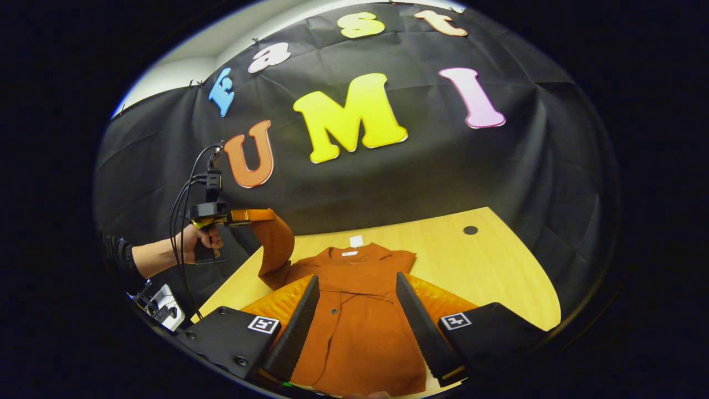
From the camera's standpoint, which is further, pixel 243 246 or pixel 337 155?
pixel 243 246

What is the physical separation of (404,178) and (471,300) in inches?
20.00

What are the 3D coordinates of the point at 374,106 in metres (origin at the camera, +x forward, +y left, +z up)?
(0.539, -0.067, 0.394)

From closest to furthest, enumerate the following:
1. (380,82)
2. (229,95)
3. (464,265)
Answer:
(464,265)
(380,82)
(229,95)

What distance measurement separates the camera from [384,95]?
1.694 feet

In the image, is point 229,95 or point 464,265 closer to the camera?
point 464,265

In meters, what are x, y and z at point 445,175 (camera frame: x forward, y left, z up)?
(0.600, -0.337, 0.121)

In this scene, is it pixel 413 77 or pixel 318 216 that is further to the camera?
pixel 318 216

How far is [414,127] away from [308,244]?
0.707 metres

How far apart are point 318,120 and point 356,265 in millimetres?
602

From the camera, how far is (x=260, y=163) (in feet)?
2.278

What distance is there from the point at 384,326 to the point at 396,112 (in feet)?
2.367

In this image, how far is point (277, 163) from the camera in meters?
0.685

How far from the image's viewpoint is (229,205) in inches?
32.95

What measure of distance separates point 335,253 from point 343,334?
370mm

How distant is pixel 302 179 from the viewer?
0.699 meters

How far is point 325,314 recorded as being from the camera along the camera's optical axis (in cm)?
38.8

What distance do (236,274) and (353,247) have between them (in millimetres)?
586

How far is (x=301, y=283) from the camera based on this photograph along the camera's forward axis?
12.8 centimetres

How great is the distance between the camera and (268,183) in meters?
0.733

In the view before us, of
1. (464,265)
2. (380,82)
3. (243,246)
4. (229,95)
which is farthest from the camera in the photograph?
(243,246)

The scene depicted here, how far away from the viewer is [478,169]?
0.555 metres

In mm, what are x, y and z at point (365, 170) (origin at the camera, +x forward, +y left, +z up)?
(646, -40, 140)
